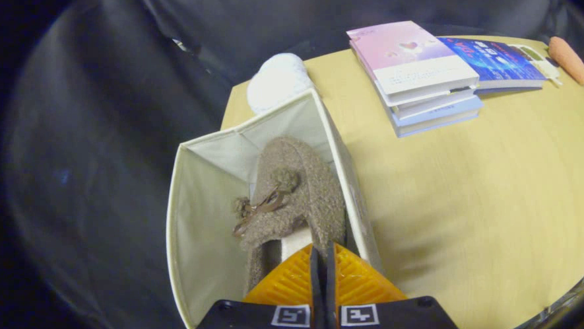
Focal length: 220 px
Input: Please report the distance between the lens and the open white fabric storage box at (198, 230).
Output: 23.7 centimeters
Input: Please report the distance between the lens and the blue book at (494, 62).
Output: 22.7 centimeters
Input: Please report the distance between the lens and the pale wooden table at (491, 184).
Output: 21.5 centimeters
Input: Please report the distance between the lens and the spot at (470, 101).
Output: 24.8 centimeters
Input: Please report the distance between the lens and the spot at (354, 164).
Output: 33.5 centimeters
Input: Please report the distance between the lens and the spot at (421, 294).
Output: 20.1 centimeters
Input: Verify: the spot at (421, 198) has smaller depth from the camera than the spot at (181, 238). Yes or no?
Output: no
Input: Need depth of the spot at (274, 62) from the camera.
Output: 40.6 centimeters
